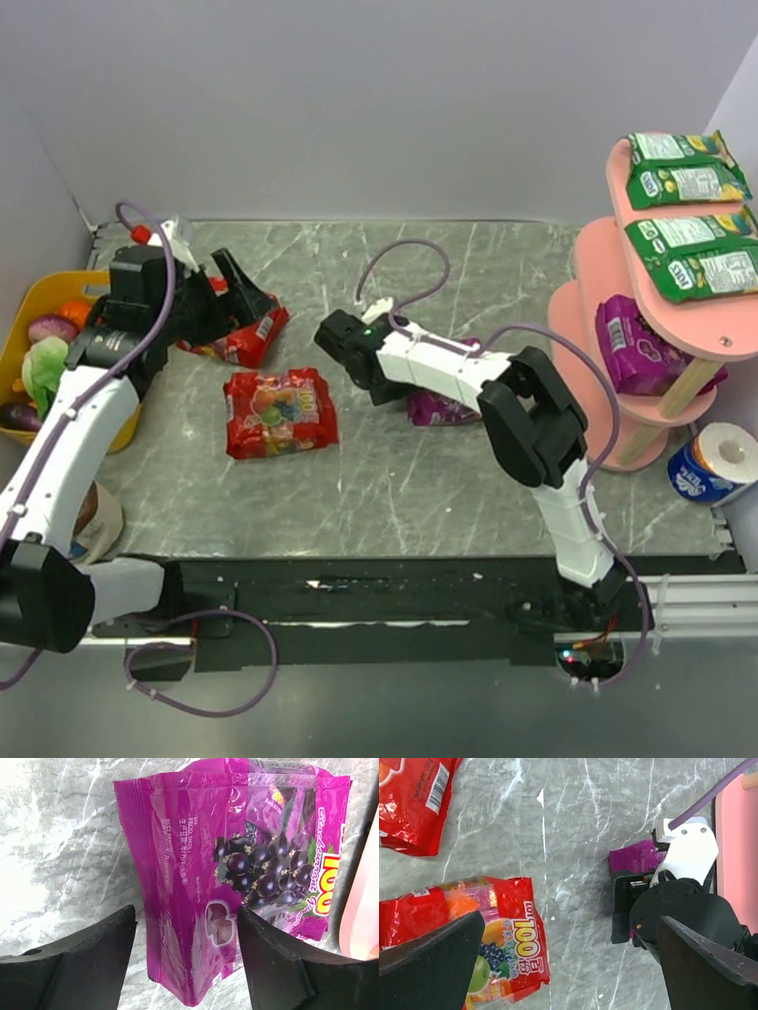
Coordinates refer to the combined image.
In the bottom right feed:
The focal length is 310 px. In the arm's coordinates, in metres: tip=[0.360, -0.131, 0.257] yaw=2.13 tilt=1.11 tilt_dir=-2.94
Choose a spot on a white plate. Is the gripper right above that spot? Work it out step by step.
White plate: at (689, 850)
Where the gripper would land: (449, 918)
Error right in the image ≈ 0.168 m
Error up in the image ≈ 0.066 m
Image right, in the arm's axes = (cos(yaw), sin(yaw)) = (cos(2.13), sin(2.13)) = (-0.531, 0.848)
Image up, in the arm's axes = (-sin(yaw), cos(yaw)) = (-0.848, -0.531)
Move = error right × image right + error up × image up = 0.168 × (-0.531, 0.848) + 0.066 × (-0.848, -0.531) = (-0.145, 0.107) m
Goal = tip + move = (0.360, -0.131) + (-0.145, 0.107) = (0.215, -0.024) m
Distance to move = √((-0.145)² + 0.107²) = 0.180 m
Lined up (within 0.02 m)? 0.180 ≥ 0.02, so no
